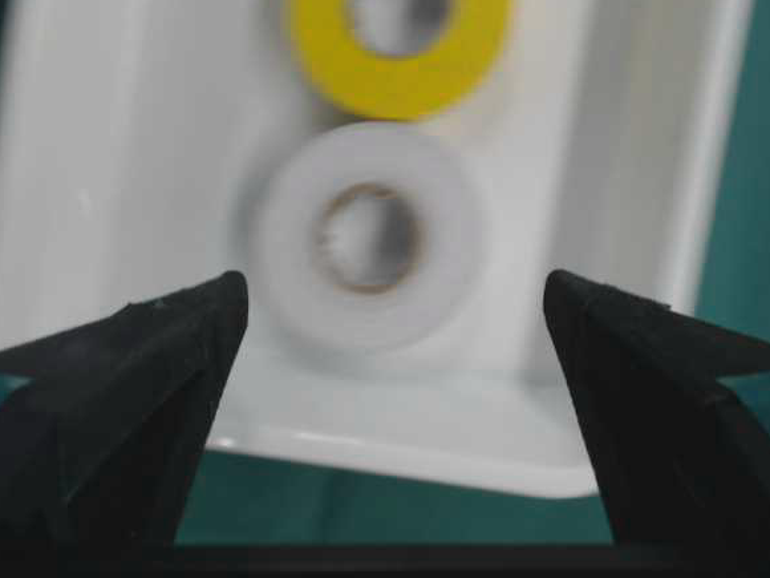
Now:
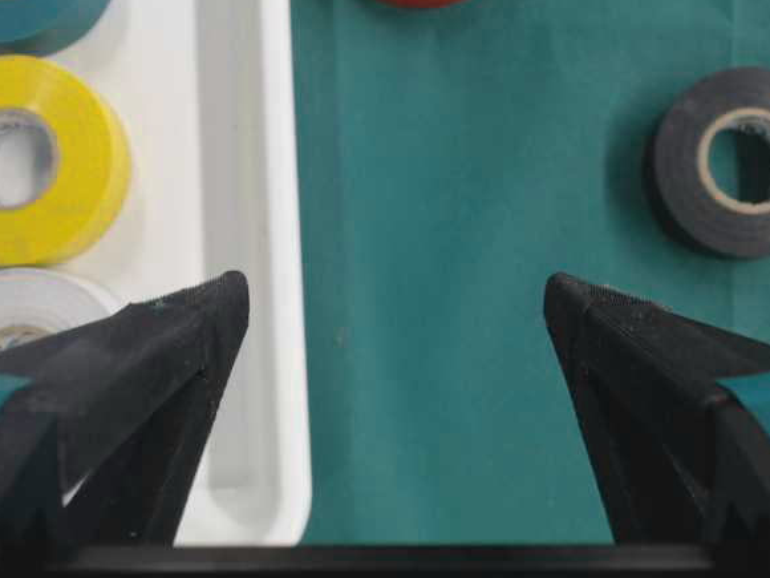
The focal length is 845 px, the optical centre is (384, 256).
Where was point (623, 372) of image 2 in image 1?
on the gripper
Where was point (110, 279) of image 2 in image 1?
[466, 149]
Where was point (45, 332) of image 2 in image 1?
[402, 194]
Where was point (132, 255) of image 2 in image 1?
[490, 129]
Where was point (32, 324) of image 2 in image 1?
[389, 184]
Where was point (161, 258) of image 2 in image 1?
[521, 138]
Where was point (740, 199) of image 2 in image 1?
out of view
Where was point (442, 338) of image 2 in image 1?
out of view
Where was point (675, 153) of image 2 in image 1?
out of view
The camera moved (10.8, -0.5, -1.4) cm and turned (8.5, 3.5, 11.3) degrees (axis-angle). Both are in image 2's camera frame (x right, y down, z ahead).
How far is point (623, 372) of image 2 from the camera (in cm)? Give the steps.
In image 1: it moves with the camera, so can't triangulate
Depth by eye ~ 12.0 cm
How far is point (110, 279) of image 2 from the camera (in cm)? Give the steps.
In image 1: (466, 149)
Lens distortion: small
With the camera's turn undone = (466, 149) rotated by (-8.5, -3.5, -11.3) degrees = (404, 266)
Parallax in x = 404 - 110 = 294 px
Pixels from centre = 404 - 384 = 20 px
Depth = (focal length * move right - pixels from centre * move ahead) / parallax = (845 * 10.8 - 20 * (-1.4)) / 294 = (9126 - (-28)) / 294 = 9154 / 294 = 31.1 cm
